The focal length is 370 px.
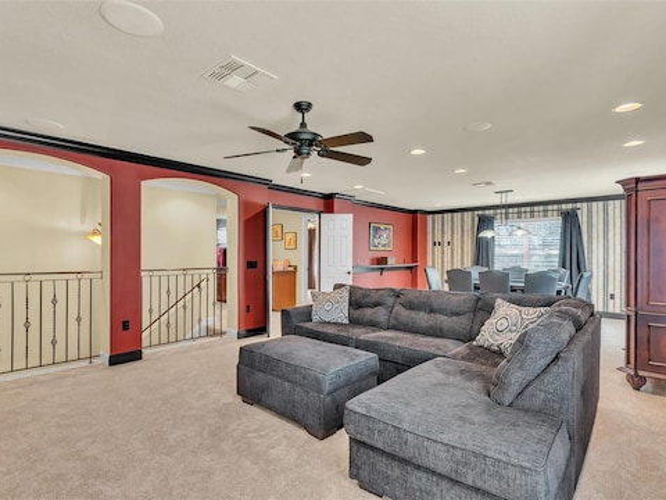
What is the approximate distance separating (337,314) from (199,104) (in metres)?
2.50

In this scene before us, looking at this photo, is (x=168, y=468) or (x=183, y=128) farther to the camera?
(x=183, y=128)

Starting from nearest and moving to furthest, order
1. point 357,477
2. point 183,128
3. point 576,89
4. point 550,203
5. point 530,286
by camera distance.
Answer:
point 357,477 < point 576,89 < point 183,128 < point 530,286 < point 550,203

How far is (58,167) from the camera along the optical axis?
17.1 ft

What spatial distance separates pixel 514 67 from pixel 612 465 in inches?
98.2

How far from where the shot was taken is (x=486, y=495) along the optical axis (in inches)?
62.2

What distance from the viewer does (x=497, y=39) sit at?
6.51 feet

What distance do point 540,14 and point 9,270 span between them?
6.55 metres

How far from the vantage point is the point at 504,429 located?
1654mm

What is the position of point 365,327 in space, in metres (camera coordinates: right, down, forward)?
(0.35, 0.83, 3.96)

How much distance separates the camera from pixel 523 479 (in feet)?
4.78

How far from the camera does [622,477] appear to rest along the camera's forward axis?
2.08 m

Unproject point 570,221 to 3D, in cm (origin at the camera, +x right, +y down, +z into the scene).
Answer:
(494, -59, 760)

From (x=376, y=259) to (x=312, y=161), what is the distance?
4.40 m

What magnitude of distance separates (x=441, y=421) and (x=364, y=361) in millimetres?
1128

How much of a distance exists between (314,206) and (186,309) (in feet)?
10.1

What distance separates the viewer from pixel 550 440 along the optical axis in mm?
1594

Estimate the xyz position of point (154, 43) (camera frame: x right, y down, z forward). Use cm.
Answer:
(-100, -115, 205)

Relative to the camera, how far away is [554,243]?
7999 mm

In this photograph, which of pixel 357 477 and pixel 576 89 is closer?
pixel 357 477

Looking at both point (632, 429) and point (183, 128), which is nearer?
point (632, 429)

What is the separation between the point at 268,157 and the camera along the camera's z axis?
14.7 ft

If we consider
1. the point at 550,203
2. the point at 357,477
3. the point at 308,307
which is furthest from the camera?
the point at 550,203
